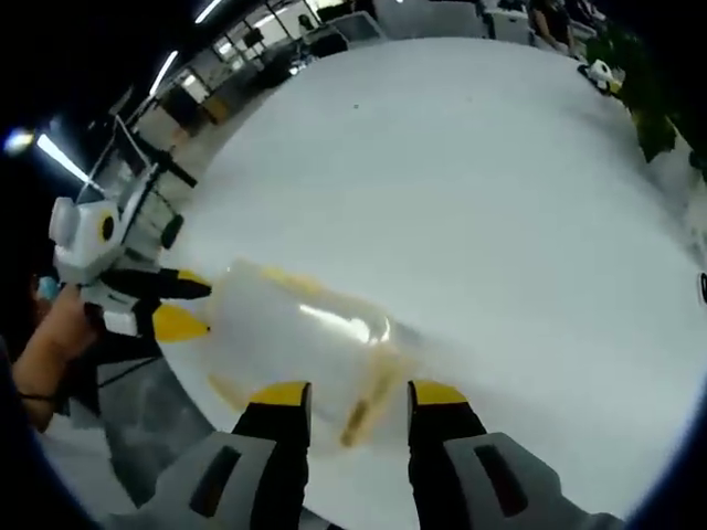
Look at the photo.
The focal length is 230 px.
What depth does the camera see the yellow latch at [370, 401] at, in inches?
Approx. 7.1 inches
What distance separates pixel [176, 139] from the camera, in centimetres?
Approx. 339.3 centimetres
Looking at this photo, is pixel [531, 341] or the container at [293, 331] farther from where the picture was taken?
The container at [293, 331]
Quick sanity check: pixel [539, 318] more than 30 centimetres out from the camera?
No
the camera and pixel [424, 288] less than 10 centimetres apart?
No
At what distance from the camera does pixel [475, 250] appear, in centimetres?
Approx. 19.7 centimetres
